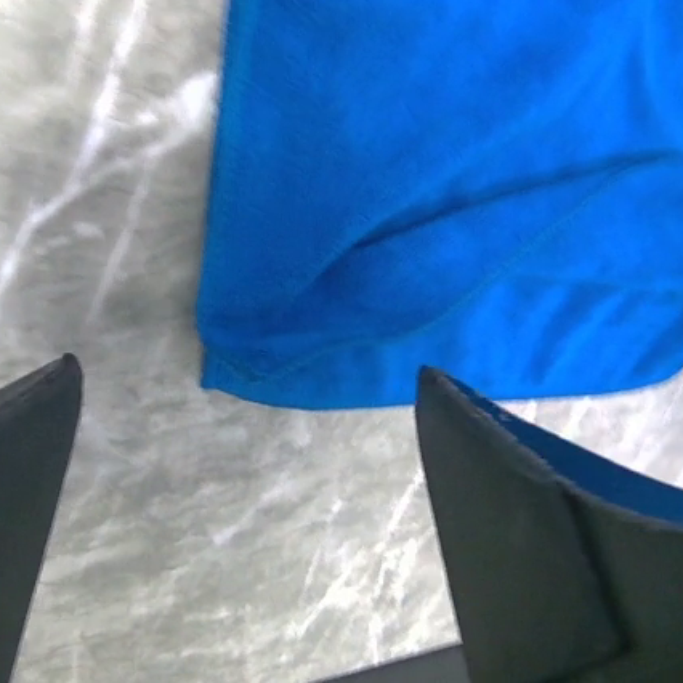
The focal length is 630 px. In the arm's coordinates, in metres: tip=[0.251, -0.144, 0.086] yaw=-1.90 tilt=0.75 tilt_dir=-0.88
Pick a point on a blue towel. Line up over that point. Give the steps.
Blue towel: at (496, 122)
Spot straight below the gripper: (158, 299)
Gap right in the image ≈ 0.129 m
Gap up in the image ≈ 0.061 m
Image right, in the arm's axes = (cos(yaw), sin(yaw)) = (cos(-1.90), sin(-1.90)) = (-0.323, -0.946)
Image up, in the arm's axes = (-sin(yaw), cos(yaw)) = (0.946, -0.323)
Move = gap right × image right + gap up × image up = 0.129 × (-0.323, -0.946) + 0.061 × (0.946, -0.323) = (0.016, -0.142) m
Goal = tip + move = (0.251, -0.144) + (0.016, -0.142) = (0.267, -0.286) m
Distance to move = √(0.016² + (-0.142)²) = 0.143 m
Lined up already (within 0.02 m)? 0.143 ≥ 0.02, so no
